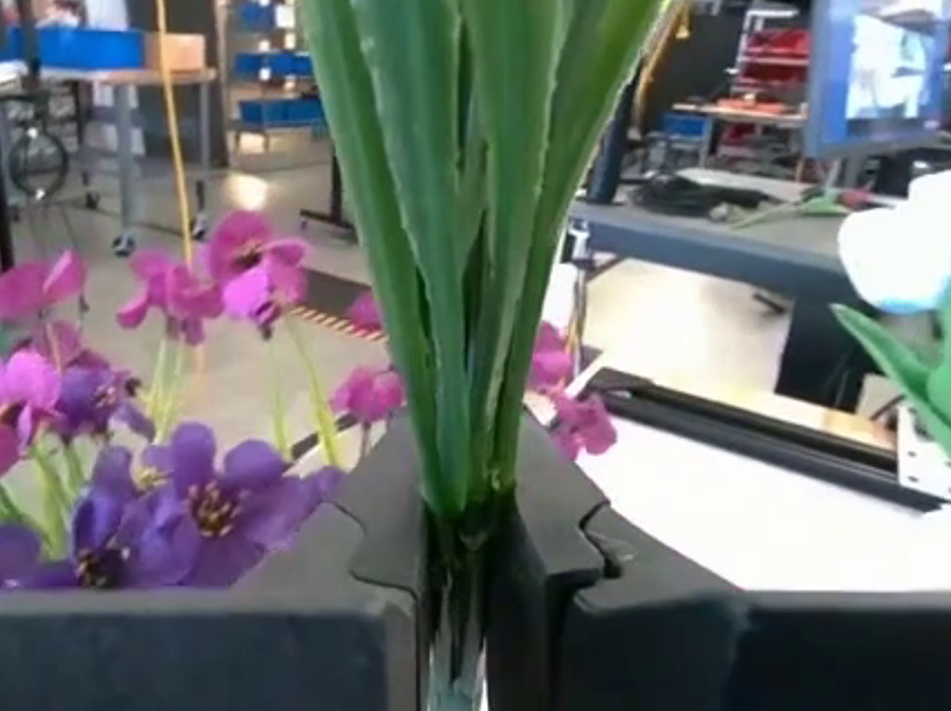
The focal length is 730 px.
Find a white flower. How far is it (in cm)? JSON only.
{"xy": [905, 242], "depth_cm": 30.4}
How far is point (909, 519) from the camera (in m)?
0.621
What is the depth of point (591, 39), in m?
0.069
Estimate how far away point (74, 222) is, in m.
4.226
